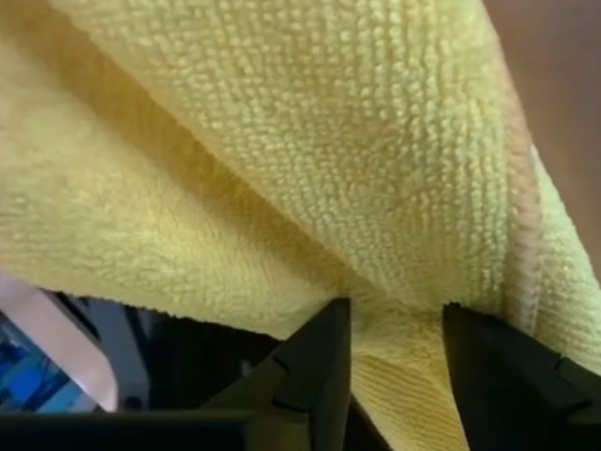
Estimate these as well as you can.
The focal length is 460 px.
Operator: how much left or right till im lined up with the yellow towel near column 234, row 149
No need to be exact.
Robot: left by 0.03 m
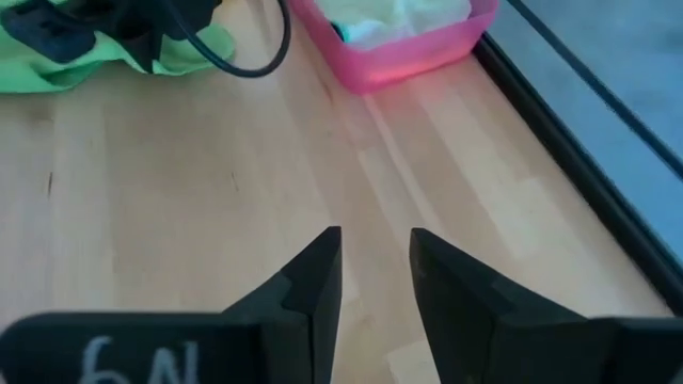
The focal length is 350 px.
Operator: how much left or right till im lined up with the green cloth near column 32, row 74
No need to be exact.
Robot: left by 0.34 m
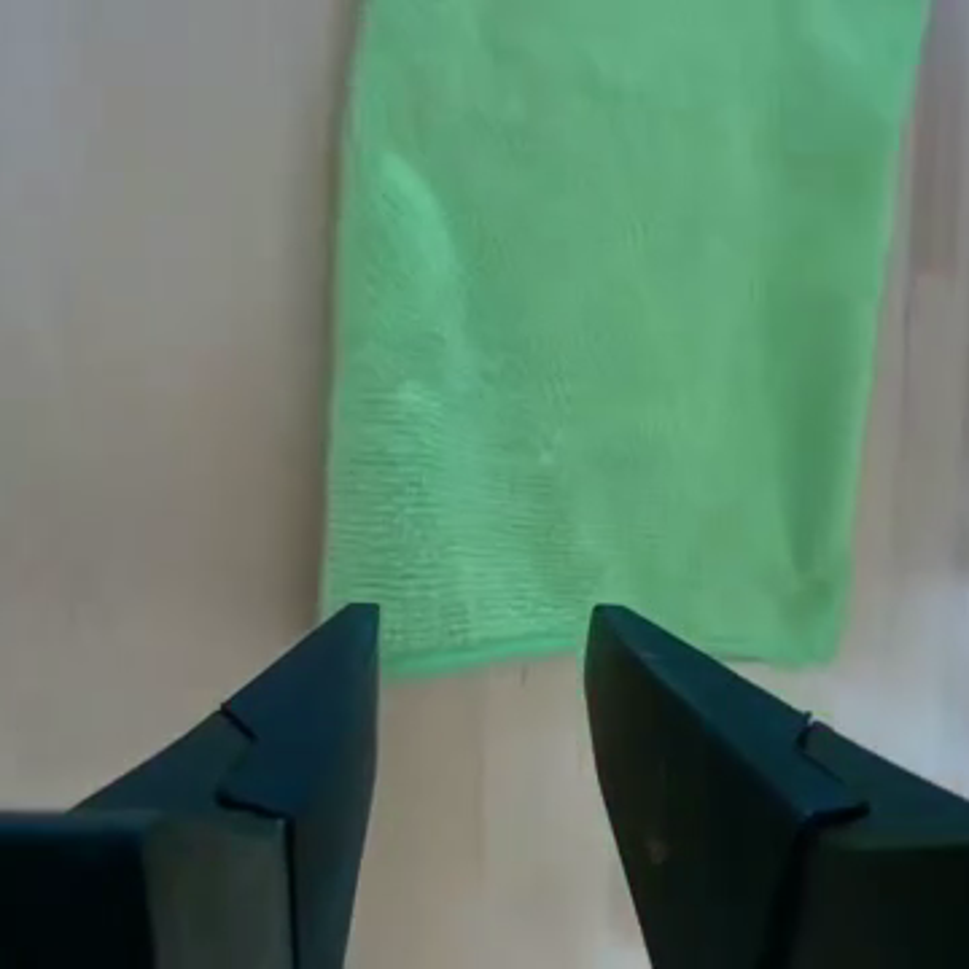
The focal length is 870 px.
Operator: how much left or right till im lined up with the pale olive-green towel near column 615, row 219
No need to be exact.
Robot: right by 0.04 m
